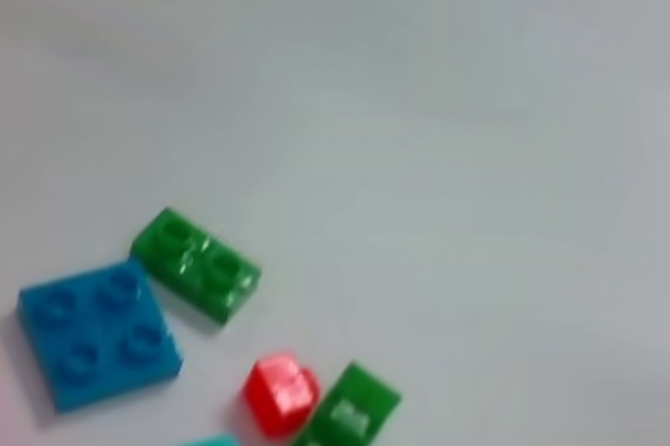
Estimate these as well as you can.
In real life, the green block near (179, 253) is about 3.2 cm long.
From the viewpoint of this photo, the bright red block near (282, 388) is 27.0 cm away.
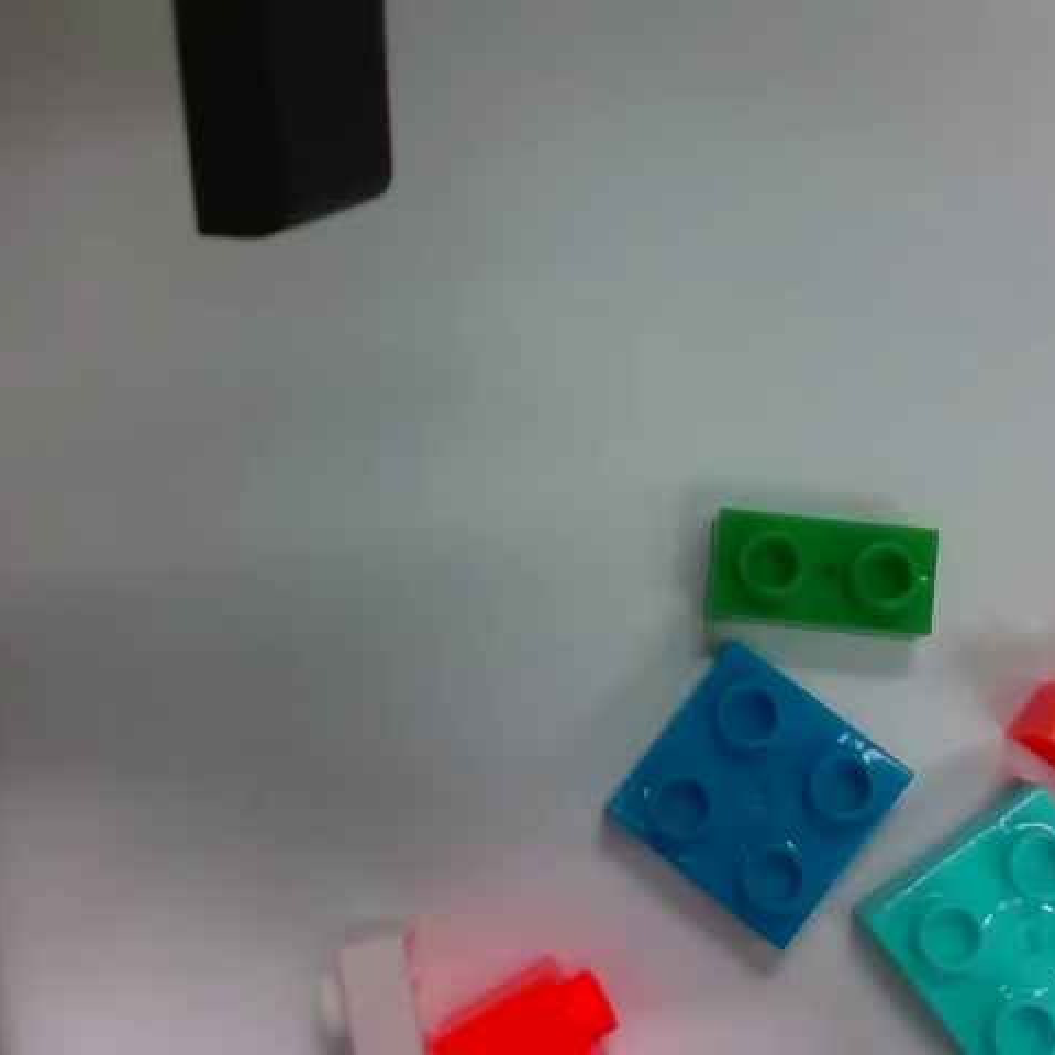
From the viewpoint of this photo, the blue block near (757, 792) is 18.6 cm away.
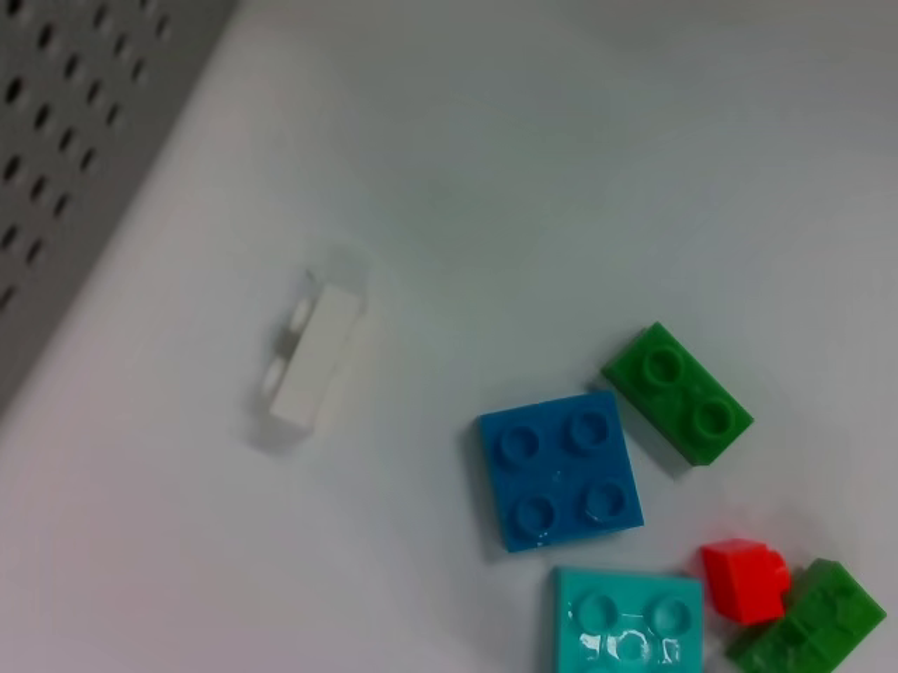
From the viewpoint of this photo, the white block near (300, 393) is 18.5 cm away.
